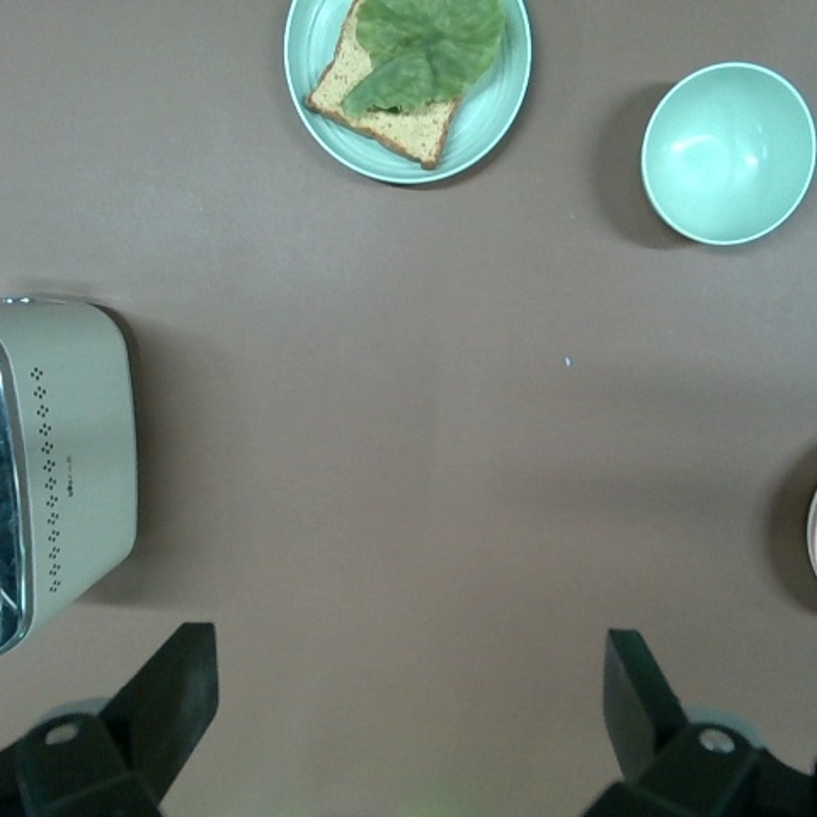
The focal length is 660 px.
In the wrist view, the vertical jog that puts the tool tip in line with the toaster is 4.9 centimetres up.
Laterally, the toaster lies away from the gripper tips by 28.0 centimetres to the left.
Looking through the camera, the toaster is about 43.5 centimetres away.
